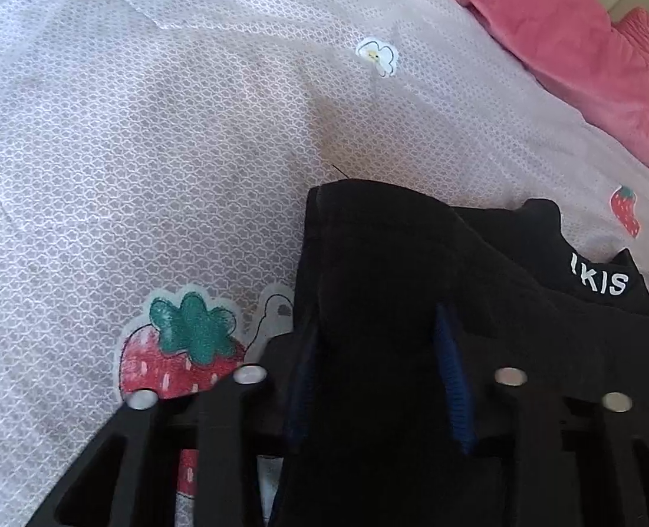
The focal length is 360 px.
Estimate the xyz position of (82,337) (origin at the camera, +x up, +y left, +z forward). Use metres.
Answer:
(-0.028, 0.084, 0.104)

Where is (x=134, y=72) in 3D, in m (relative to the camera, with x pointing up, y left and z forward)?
(0.088, 0.097, 0.143)

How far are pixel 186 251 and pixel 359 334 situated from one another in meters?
0.071

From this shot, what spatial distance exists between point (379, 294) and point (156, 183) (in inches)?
3.81

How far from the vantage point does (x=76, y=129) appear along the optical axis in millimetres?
125

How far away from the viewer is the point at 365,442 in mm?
107

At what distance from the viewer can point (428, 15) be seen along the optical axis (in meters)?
0.276

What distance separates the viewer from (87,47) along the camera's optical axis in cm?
13.6

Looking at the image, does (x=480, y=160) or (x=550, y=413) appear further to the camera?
(x=480, y=160)

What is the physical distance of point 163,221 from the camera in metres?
0.130

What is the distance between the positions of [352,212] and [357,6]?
21.4 centimetres

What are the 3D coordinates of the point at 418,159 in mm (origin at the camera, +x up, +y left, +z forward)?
(59, -53, 194)

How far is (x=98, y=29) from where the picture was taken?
141 millimetres

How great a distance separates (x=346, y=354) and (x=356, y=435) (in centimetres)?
2.7

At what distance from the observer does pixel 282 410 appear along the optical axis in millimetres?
75

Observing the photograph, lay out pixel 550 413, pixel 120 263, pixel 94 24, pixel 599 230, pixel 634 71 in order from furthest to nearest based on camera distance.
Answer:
pixel 634 71, pixel 599 230, pixel 94 24, pixel 120 263, pixel 550 413

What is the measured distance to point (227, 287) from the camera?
0.435 ft

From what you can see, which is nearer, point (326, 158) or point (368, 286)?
point (368, 286)

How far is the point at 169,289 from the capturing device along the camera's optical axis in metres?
0.124

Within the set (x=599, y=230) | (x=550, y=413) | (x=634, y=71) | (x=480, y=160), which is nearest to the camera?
(x=550, y=413)

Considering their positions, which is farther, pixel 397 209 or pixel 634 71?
pixel 634 71

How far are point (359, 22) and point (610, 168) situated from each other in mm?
321

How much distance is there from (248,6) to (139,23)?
73mm
